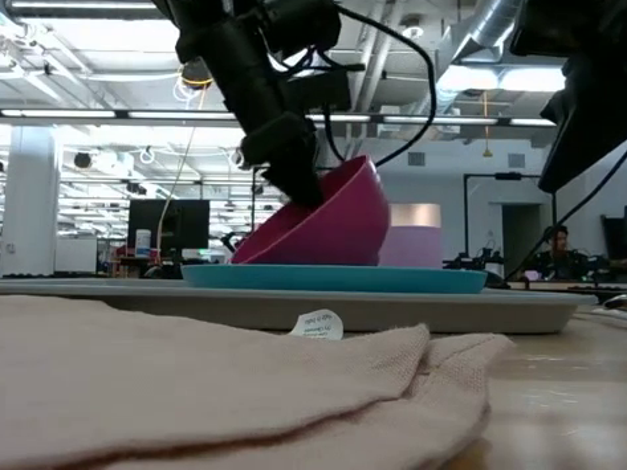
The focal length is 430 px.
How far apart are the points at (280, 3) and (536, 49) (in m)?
0.222
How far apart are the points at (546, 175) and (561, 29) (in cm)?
9.9
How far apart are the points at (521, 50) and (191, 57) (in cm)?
29.0
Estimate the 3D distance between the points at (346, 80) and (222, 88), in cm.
11.7
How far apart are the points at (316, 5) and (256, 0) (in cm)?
5.6
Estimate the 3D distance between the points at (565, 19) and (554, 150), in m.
0.086
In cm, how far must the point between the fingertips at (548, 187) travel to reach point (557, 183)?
0.7
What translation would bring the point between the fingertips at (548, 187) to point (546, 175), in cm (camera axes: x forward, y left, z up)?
-0.4, 0.3, 0.8
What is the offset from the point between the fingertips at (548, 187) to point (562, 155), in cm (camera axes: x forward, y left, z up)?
-1.1, -0.4, 2.1
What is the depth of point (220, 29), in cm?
38.8
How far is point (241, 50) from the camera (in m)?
0.391
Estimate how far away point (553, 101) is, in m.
0.330
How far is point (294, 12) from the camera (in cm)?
39.9
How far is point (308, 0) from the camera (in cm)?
40.2
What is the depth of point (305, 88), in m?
0.395
